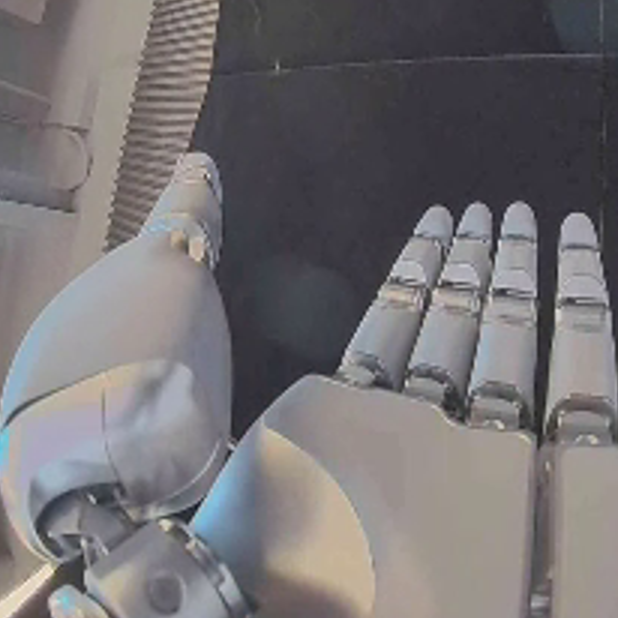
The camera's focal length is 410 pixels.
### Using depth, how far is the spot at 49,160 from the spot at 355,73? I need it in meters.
1.355 m.

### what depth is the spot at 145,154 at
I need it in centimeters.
114.5 cm.

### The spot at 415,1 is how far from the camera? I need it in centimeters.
70.2 cm.

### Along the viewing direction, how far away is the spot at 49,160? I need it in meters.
1.440 m.

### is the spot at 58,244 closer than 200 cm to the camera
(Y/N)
Y.

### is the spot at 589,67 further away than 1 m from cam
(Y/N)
N.

